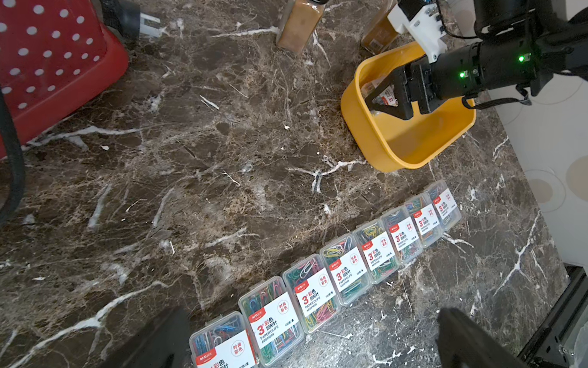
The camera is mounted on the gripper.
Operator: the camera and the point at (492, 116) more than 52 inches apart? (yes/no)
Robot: no
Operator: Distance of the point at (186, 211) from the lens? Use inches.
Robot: It's roughly 11.7 inches from the lens.
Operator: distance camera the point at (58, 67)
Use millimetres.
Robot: I'd estimate 228 millimetres.
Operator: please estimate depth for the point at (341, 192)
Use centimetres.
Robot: The point at (341, 192) sits about 37.6 centimetres away.
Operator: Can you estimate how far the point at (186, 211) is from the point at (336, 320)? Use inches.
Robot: That's roughly 8.7 inches.
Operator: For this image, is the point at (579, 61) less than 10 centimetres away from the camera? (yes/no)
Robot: no
